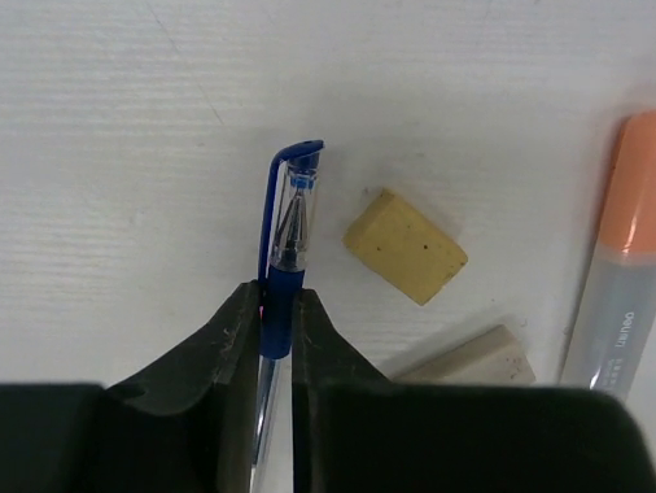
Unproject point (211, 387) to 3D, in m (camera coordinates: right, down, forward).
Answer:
(-0.018, 0.021, 0.076)

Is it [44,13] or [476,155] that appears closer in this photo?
[44,13]

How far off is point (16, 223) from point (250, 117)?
0.079 meters

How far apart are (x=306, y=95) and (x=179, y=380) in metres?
0.092

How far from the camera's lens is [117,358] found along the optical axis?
6.75 inches

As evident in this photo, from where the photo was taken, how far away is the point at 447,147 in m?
0.154

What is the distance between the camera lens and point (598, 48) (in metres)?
0.147

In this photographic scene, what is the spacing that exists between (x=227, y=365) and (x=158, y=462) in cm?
3.7

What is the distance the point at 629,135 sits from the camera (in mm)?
149

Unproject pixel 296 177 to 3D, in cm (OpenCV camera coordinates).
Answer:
(-0.8, -1.8, 13.3)

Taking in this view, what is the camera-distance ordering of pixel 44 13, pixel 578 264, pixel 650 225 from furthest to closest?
1. pixel 578 264
2. pixel 650 225
3. pixel 44 13

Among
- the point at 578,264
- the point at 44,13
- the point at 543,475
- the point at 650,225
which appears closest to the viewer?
the point at 543,475

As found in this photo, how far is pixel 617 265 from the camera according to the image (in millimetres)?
162

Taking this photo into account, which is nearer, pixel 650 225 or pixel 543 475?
pixel 543 475

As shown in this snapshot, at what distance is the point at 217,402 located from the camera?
0.070 m

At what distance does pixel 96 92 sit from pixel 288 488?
0.164m

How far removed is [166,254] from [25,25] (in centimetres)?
7.4

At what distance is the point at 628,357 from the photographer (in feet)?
0.582

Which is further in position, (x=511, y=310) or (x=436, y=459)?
(x=511, y=310)

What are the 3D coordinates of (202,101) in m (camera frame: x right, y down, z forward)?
(-0.035, -0.041, 0.140)

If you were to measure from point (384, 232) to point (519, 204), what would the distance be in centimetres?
4.7

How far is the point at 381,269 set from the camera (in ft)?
0.511

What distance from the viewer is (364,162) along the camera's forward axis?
0.502 feet
